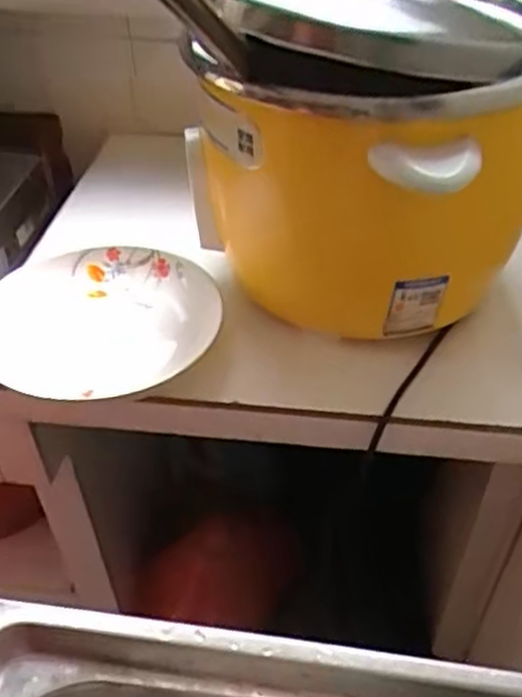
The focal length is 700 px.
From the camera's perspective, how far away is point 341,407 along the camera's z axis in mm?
560

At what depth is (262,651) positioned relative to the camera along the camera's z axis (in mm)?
451

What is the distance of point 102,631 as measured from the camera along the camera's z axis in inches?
18.54

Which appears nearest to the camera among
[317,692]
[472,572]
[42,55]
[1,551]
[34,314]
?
[317,692]

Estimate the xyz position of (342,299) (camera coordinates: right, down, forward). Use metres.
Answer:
(0.074, -0.044, 0.630)

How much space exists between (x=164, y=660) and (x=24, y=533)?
602 millimetres

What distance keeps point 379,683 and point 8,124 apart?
79.8cm

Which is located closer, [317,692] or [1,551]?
[317,692]

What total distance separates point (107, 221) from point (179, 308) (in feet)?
0.725

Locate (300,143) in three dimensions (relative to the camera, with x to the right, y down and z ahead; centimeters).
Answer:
(2.8, -14.5, 49.9)

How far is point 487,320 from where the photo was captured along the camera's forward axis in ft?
2.054

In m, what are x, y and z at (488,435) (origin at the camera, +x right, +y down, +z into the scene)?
(0.179, 0.069, 0.542)

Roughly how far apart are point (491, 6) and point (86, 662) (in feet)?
1.941

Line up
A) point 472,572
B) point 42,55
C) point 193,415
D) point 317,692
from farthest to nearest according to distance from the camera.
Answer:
point 42,55 > point 472,572 > point 193,415 > point 317,692

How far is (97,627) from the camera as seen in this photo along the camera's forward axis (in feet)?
1.543

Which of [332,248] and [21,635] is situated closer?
[21,635]

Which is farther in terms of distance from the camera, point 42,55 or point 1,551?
point 1,551

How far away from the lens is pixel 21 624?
47.2 cm

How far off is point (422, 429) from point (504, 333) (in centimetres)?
14.7

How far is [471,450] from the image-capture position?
1.821 ft

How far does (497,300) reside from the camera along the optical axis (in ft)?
2.055

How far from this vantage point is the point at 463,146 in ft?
1.452

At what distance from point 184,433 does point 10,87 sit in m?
0.549
